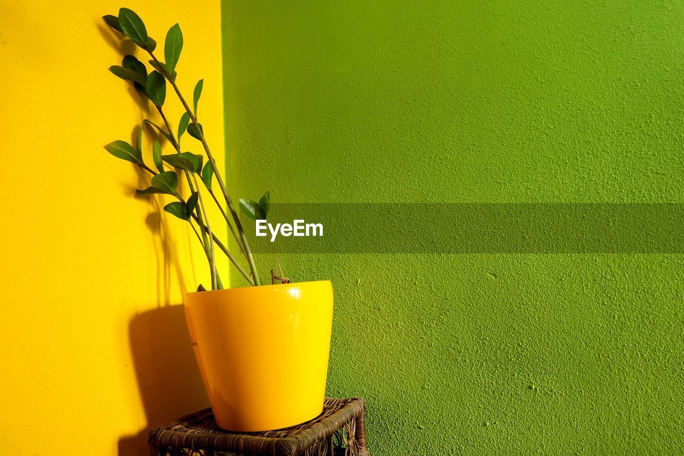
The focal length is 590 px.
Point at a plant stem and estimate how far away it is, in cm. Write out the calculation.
Pixel: (215, 172)
Endpoints: (149, 51), (261, 283)
Apparent size = √((261 − 149)² + (283 − 51)²) = 258 px
Real size ≈ 39.0 cm
Depth = focal length × real size / apparent size = 590 × 39.0 / 258 = 89.2 cm
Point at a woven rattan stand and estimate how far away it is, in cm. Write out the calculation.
Pixel: (269, 443)
Endpoints: (148, 441), (364, 431)
Apparent size = √((364 − 148)² + (441 − 431)²) = 216 px
Real size ≈ 28.8 cm
Depth = focal length × real size / apparent size = 590 × 28.8 / 216 = 78.7 cm
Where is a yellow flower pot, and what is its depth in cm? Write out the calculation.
Pixel: (263, 352)
Endpoints: (263, 286), (263, 430)
Apparent size = 430 − 286 = 144 px
Real size ≈ 19.2 cm
Depth = focal length × real size / apparent size = 590 × 19.2 / 144 = 78.7 cm
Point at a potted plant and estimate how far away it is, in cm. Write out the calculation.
Pixel: (219, 319)
Endpoints: (124, 8), (291, 422)
Apparent size = √((291 − 124)² + (422 − 8)²) = 446 px
Real size ≈ 60.8 cm
Depth = focal length × real size / apparent size = 590 × 60.8 / 446 = 80.4 cm
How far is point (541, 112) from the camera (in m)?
0.900
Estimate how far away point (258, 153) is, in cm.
108.0
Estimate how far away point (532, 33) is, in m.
0.917
